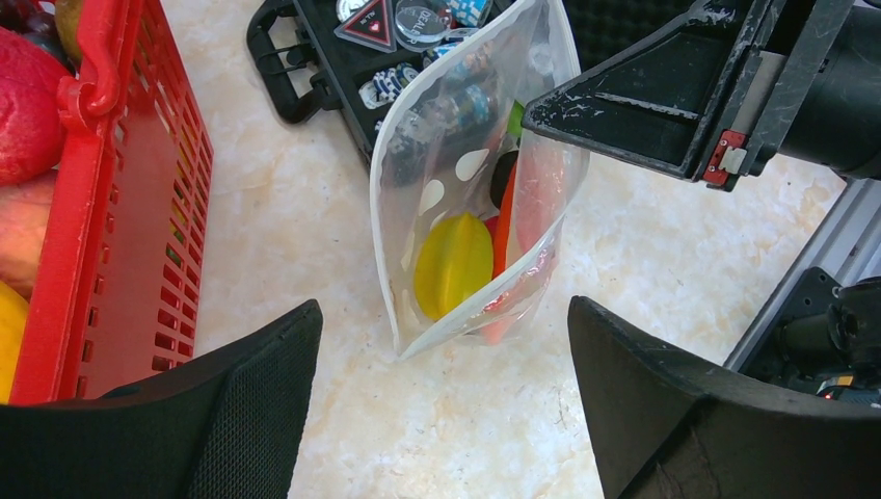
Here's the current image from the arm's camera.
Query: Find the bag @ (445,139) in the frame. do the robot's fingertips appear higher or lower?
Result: Lower
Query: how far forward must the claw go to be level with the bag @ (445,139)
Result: Roughly 0.148 metres
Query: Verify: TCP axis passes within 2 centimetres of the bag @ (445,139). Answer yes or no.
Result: No
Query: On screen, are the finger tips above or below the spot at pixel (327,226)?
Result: Below
